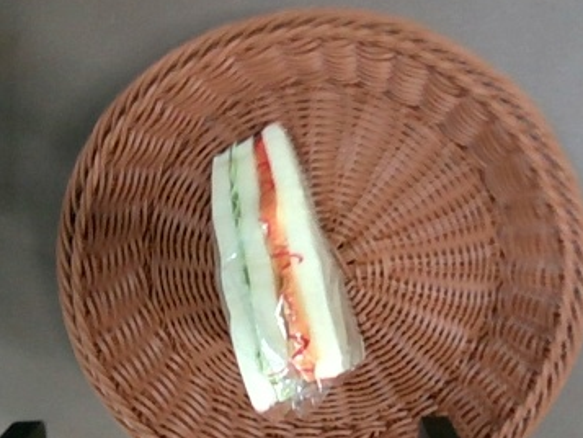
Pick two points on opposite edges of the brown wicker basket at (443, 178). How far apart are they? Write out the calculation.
Actual span ≈ 29.6 cm
Edge pixels: (89, 381), (556, 143)
Apparent span = √((556 − 89)² + (381 − 143)²) = 524 px
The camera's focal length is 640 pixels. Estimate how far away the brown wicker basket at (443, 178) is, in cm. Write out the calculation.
Distance = focal length × actual span ÷ apparent span = 640 × 29.6 ÷ 524 = 36.2 cm
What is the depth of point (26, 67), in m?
0.39
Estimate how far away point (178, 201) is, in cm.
38.7
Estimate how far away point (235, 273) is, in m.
0.32
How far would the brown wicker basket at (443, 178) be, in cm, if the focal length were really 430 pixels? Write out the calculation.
Distance = focal length × actual span ÷ apparent span = 430 × 29.6 ÷ 524 = 24.3 cm
